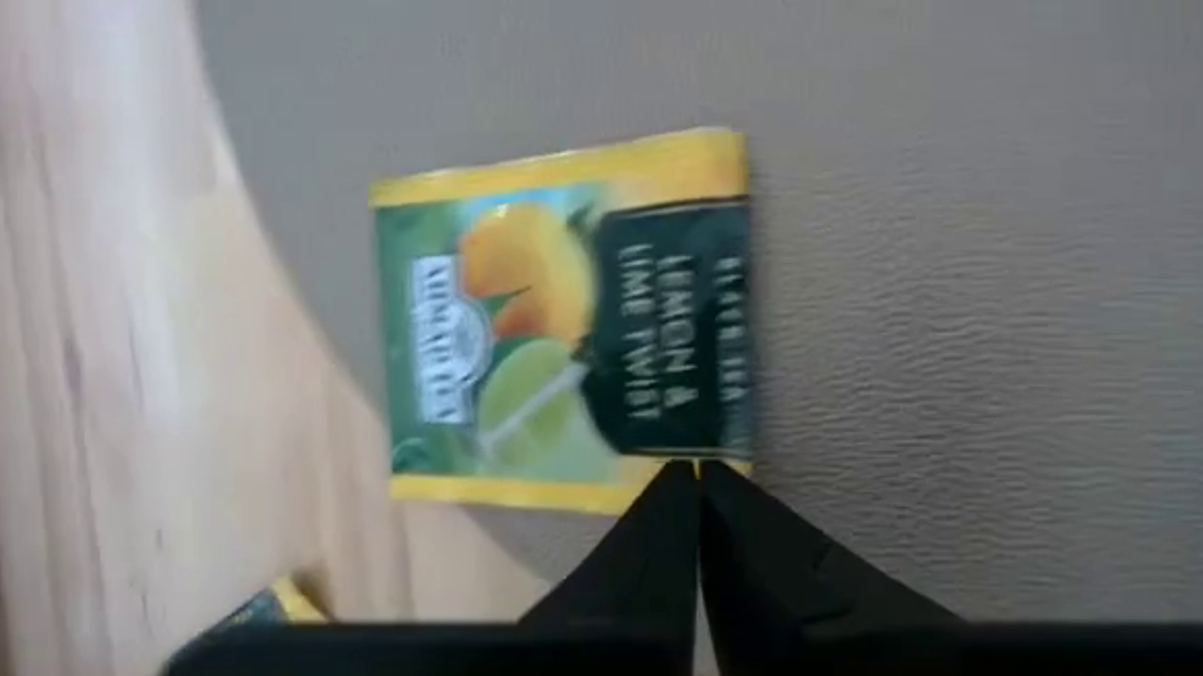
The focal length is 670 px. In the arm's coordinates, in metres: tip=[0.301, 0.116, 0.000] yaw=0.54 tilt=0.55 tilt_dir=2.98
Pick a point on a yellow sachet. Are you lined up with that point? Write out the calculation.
Yellow sachet: at (573, 319)
Spot straight below the gripper: (710, 489)
Offset right in the picture ≈ -0.020 m
Offset up in the picture ≈ 0.029 m
Picture right, in the arm's axes = (cos(yaw), sin(yaw)) = (cos(0.54), sin(0.54)) = (0.858, 0.514)
Picture up, in the arm's axes = (-sin(yaw), cos(yaw)) = (-0.514, 0.858)
Move = offset right × picture right + offset up × picture up = -0.020 × (0.858, 0.514) + 0.029 × (-0.514, 0.858) = (-0.032, 0.015) m
Goal = tip + move = (0.301, 0.116) + (-0.032, 0.015) = (0.269, 0.131) m
Length of the move = √((-0.032)² + 0.015²) = 0.035 m
Lined up (within 0.02 m)? 0.035 ≥ 0.02, so no
